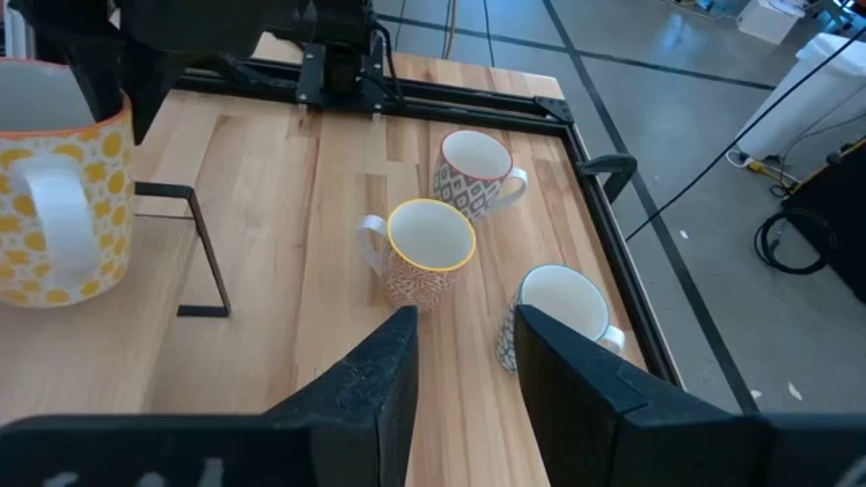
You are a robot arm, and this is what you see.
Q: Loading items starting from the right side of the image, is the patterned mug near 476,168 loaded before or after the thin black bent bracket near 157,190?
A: before
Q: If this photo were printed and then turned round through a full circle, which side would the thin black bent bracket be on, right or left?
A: left
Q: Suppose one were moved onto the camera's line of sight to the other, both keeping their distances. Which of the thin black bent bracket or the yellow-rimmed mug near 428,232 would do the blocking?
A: the thin black bent bracket
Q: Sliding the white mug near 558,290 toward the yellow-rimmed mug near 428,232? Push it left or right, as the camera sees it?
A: left
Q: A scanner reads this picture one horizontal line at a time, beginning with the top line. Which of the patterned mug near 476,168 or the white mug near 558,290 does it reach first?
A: the patterned mug
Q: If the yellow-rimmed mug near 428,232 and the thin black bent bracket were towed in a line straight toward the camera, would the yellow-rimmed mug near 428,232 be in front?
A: no
